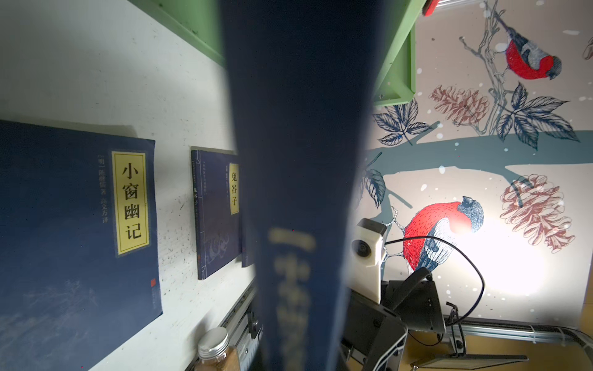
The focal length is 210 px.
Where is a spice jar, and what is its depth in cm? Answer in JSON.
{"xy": [219, 357], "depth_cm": 6.2}
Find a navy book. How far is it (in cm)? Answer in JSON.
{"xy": [81, 291], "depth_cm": 16.9}
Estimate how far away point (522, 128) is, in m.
0.626
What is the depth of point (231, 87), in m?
0.064
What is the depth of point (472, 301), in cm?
72.3
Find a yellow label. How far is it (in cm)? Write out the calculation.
Pixel: (130, 197)
Endpoints: (128, 152), (133, 249)
Size in the image = √((133 - 128)² + (249 - 152)²) = 97 px
Actual size ≈ 9.1 cm
Distance from the camera = focal length · actual size / size in the image = 210 · 9.1 / 97 = 19.7 cm
